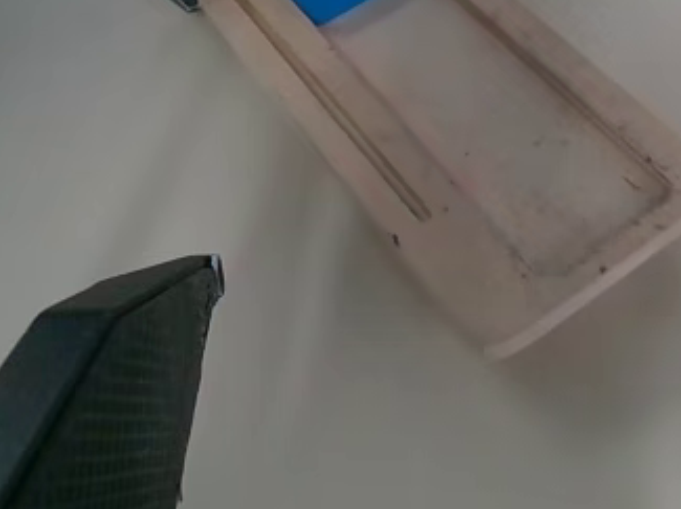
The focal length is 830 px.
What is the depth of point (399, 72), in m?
0.215
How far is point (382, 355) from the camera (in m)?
0.182
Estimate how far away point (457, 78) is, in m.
0.211
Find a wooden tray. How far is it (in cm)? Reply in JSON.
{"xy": [512, 172], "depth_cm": 19.3}
